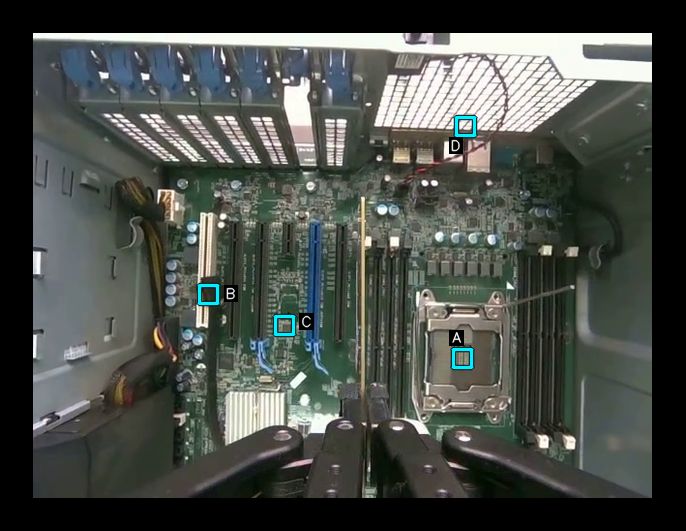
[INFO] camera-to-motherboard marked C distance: 0.294 m
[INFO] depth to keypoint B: 0.271 m
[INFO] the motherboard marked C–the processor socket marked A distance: 0.140 m
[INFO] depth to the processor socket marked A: 0.295 m
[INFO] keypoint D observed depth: 0.260 m
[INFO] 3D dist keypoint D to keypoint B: 0.214 m
